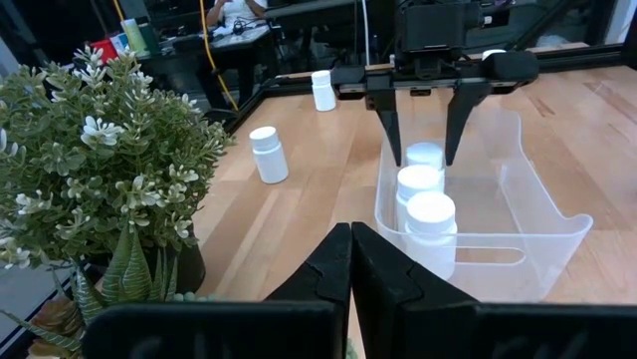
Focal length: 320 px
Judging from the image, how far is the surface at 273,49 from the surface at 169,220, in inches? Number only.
91.8
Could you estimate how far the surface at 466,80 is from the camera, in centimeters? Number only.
30.5
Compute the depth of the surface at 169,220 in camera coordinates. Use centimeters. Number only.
21.5
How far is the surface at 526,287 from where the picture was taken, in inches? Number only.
9.6
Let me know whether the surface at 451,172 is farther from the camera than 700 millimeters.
no
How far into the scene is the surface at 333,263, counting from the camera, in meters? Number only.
0.074
